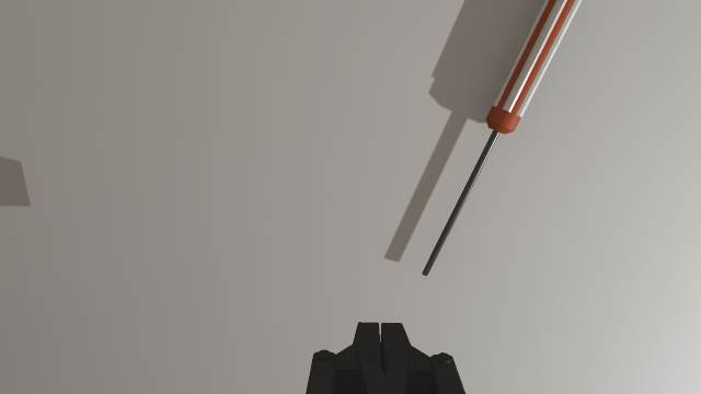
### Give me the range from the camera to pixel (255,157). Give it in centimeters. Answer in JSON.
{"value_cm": 21.5}

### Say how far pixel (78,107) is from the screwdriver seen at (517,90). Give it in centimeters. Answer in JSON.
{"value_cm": 20.7}

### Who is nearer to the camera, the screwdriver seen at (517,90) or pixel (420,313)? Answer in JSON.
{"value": "screwdriver seen at (517,90)"}

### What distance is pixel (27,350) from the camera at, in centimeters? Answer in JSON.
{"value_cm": 24.9}

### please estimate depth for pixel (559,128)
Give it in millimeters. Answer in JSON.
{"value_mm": 210}

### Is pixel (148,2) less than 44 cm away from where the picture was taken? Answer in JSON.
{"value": true}

